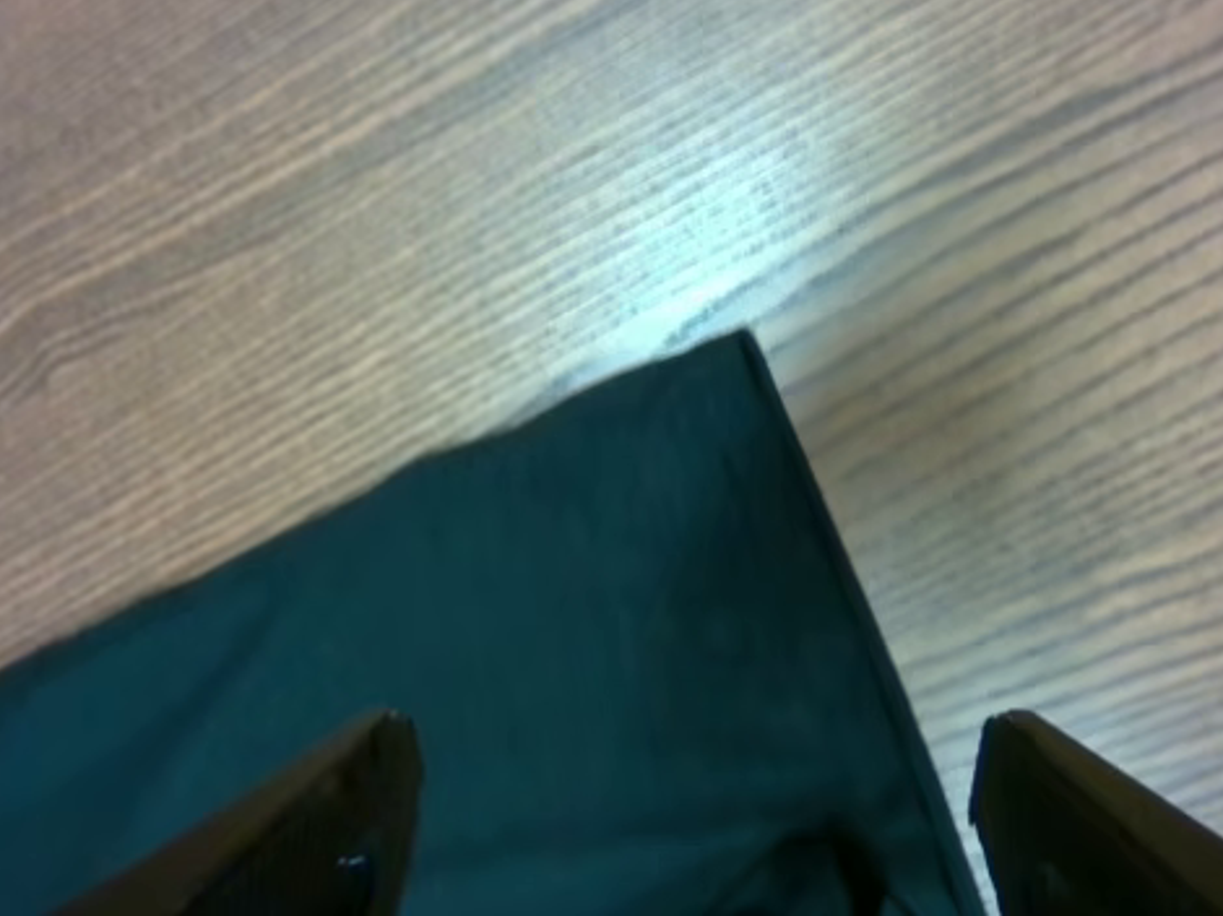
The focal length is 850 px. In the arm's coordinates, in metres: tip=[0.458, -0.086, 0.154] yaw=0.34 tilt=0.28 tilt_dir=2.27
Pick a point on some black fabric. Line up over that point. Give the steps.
Black fabric: at (578, 592)
Spot straight below the gripper: (752, 471)
Error right in the image ≈ -0.054 m
Error up in the image ≈ -0.040 m
Image right, in the arm's axes = (cos(yaw), sin(yaw)) = (cos(0.34), sin(0.34)) = (0.943, 0.333)
Image up, in the arm's axes = (-sin(yaw), cos(yaw)) = (-0.333, 0.943)
Move = error right · image right + error up · image up = -0.054 · (0.943, 0.333) + (-0.040) · (-0.333, 0.943) = (-0.038, -0.056) m
Target = tip + move = (0.458, -0.086) + (-0.038, -0.056) = (0.420, -0.142) m
Length of the move = √((-0.038)² + (-0.056)²) = 0.068 m
Already lined up (within 0.02 m)? 0.068 ≥ 0.02, so no
